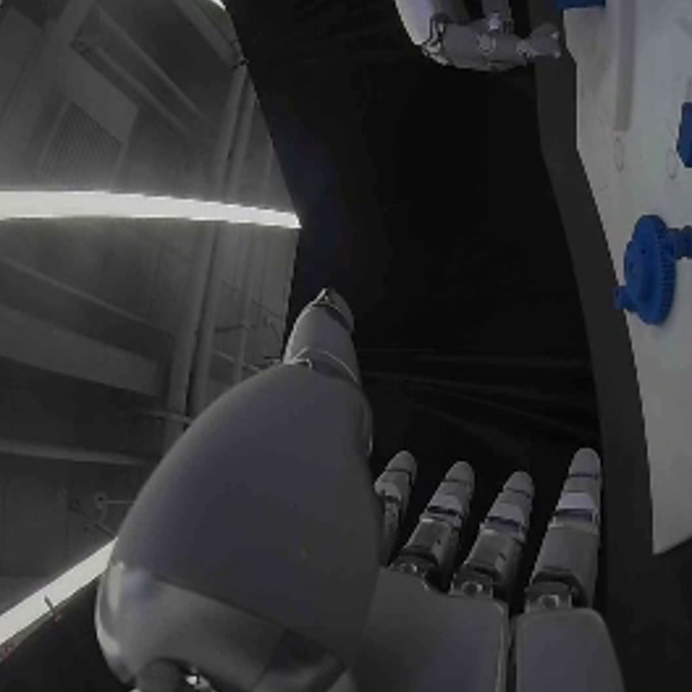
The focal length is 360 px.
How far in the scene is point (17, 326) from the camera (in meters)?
1.318

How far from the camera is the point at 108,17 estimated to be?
1.553 meters

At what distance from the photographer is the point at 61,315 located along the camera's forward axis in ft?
5.568

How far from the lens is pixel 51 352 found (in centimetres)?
152.3

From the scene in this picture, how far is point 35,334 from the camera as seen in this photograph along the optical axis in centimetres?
142.3
